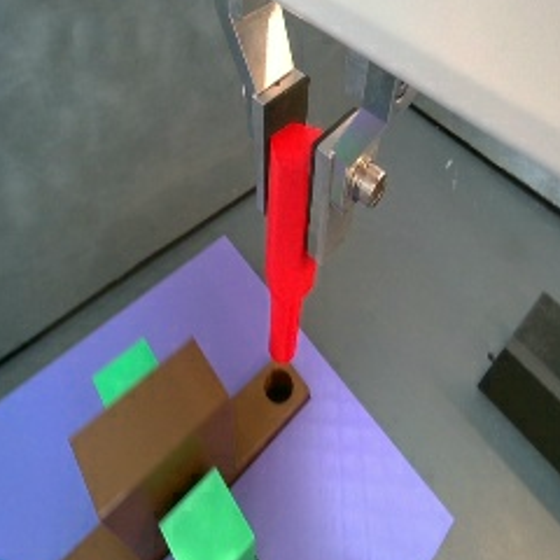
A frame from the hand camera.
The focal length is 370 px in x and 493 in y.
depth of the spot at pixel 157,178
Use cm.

36.7

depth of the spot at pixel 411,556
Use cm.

20.0

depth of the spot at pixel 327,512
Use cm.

21.0

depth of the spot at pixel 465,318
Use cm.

35.2

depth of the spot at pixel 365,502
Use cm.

21.3

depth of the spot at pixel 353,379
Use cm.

31.4

